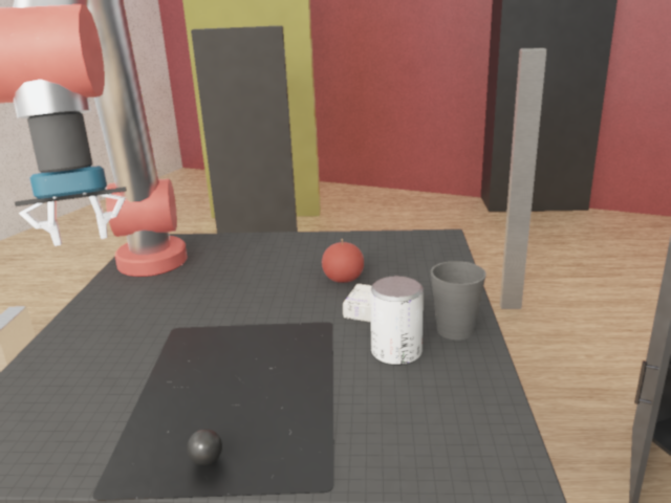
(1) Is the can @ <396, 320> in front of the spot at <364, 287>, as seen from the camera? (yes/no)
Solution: yes
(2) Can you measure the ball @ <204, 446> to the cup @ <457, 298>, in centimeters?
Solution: 41.3 cm
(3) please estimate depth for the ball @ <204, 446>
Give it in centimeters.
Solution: 66.1 cm
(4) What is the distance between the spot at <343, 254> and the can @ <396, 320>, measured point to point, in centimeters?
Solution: 27.3 cm
